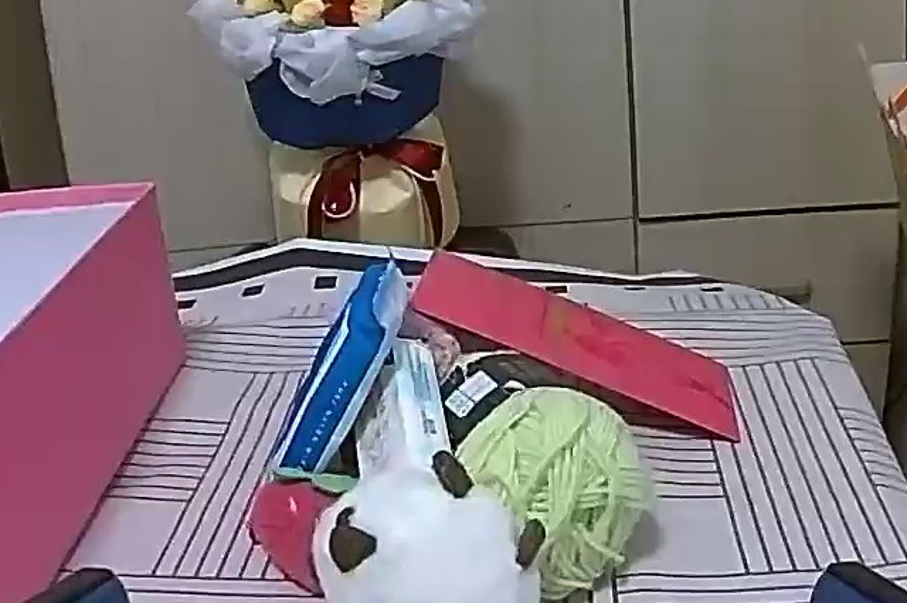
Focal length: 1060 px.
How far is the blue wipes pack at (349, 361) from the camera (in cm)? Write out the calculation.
Actual size ~ 10.7 cm
Edges: (296, 481), (396, 259)
Size in the image = sqrt((396 - 296)**2 + (481 - 259)**2) = 243 px
Depth = focal length * actual size / size in the image = 1060 * 10.7 / 243 = 46.7 cm
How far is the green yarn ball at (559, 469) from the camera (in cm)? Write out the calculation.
Actual size ~ 7.8 cm
Edges: (514, 396), (621, 567)
Size in the image = sqrt((621 - 514)**2 + (567 - 396)**2) = 202 px
Depth = focal length * actual size / size in the image = 1060 * 7.8 / 202 = 40.9 cm
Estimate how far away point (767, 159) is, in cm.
124.0
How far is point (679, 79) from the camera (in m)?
1.204
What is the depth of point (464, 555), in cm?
34.9
